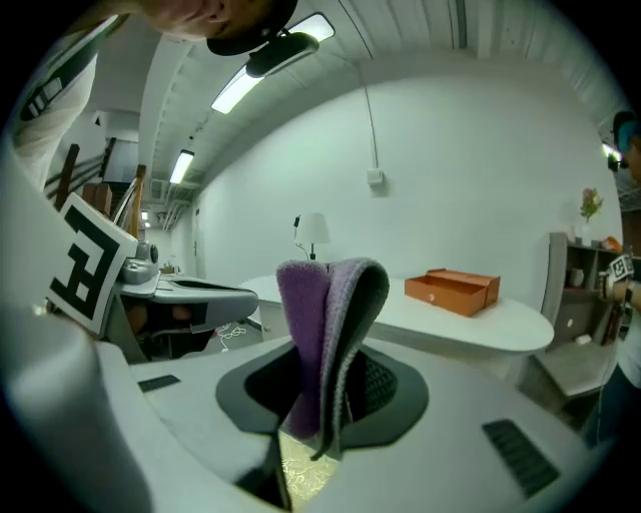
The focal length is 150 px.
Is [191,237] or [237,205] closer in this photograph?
[237,205]

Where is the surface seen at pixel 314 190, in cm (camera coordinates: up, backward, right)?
(49.6, -105.0, -5.6)

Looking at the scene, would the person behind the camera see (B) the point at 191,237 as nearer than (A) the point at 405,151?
No

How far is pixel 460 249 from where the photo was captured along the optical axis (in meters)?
0.60

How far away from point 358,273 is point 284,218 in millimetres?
1250

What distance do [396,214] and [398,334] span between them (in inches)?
26.22

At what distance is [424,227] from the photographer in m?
0.69

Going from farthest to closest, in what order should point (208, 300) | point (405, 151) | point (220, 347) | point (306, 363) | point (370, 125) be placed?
1. point (220, 347)
2. point (370, 125)
3. point (405, 151)
4. point (208, 300)
5. point (306, 363)

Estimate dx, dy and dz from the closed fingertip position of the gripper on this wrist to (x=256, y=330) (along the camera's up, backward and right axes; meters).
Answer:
(-0.768, -1.466, -0.749)

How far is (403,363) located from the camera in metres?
0.06

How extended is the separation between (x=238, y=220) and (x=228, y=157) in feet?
3.91

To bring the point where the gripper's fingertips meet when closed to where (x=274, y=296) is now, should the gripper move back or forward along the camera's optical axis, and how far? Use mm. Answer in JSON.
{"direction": "forward", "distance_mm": 428}

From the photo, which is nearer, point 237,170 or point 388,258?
point 388,258

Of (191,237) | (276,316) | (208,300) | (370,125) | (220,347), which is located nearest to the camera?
(208,300)

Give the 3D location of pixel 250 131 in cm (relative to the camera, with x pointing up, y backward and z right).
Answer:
(165.8, -152.5, -93.6)

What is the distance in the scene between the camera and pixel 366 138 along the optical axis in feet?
2.66

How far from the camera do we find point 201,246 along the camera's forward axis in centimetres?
262.9

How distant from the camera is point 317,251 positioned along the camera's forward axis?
1.07 meters

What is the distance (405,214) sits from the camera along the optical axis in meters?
0.74

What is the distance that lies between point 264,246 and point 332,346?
1.45 m

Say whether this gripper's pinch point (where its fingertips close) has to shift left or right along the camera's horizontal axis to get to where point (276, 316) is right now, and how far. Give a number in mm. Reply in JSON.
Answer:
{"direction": "left", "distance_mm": 176}

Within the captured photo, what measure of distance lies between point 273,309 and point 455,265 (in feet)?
2.87

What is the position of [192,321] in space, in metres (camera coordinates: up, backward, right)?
(-0.066, -0.125, -0.137)

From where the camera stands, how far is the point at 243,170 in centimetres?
159.4

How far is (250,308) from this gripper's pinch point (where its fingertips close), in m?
0.09

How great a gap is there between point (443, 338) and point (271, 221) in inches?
54.72

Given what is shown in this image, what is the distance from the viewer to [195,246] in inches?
115.52
